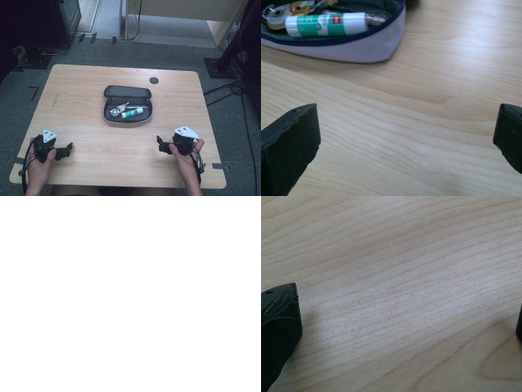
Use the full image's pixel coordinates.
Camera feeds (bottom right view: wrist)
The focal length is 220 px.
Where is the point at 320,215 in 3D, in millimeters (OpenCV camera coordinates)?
(-39, -43, 121)

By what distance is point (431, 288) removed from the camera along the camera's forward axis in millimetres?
105

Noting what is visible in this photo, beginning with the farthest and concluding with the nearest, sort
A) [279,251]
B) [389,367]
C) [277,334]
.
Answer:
[279,251]
[389,367]
[277,334]

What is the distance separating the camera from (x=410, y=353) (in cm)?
9.4

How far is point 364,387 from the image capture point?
88mm

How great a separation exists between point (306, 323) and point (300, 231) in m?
0.052

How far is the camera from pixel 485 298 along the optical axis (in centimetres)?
10.4

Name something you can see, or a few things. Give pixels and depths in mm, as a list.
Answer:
- counter (398,242): 115 mm

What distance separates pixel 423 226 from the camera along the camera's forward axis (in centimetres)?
11.9

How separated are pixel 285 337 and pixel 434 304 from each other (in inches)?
2.46

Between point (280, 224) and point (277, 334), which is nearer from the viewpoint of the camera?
point (277, 334)

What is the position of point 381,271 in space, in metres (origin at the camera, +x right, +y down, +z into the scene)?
(-0.005, -0.011, 0.108)

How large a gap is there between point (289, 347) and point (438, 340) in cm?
5.9

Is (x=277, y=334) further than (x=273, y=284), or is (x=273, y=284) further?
(x=273, y=284)

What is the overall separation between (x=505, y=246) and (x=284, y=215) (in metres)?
0.120

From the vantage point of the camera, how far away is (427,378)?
0.090 meters

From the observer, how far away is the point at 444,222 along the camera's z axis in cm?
12.0

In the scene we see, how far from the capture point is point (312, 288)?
0.104 metres
